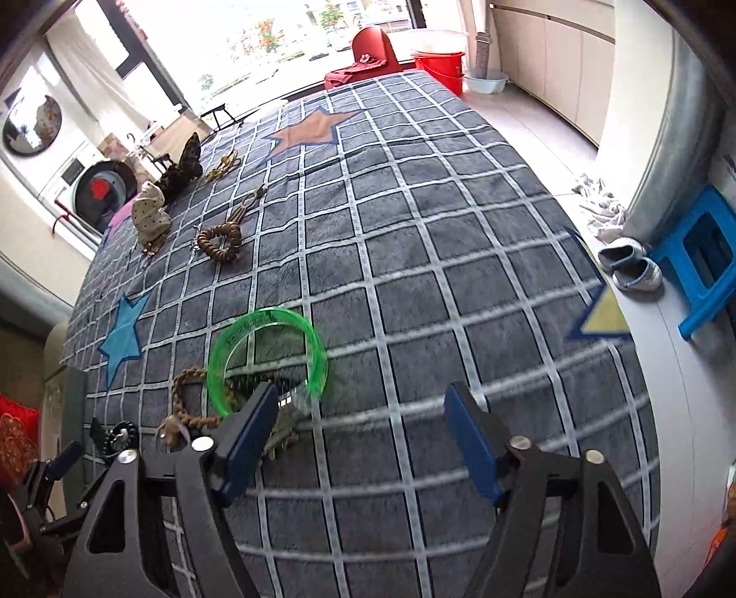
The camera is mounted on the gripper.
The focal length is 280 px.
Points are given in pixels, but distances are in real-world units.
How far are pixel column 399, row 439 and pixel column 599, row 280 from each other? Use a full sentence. Going straight from pixel column 399, row 439 to pixel column 599, row 280 covers 0.157 m.
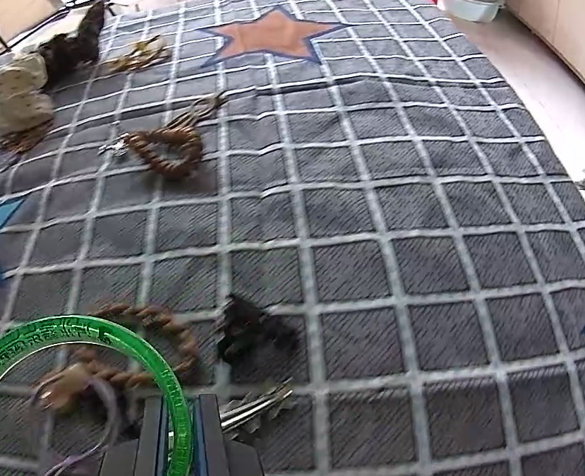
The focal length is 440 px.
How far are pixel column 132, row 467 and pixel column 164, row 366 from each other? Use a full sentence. Going straight from pixel column 132, row 467 to pixel column 164, row 366 covers 0.045 m.
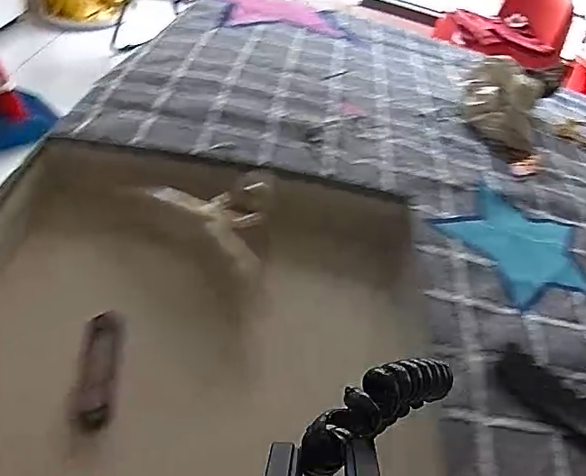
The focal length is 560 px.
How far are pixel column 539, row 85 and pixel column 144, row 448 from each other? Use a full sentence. Going straight from pixel column 539, row 85 to pixel column 144, row 448 covers 0.449 m.
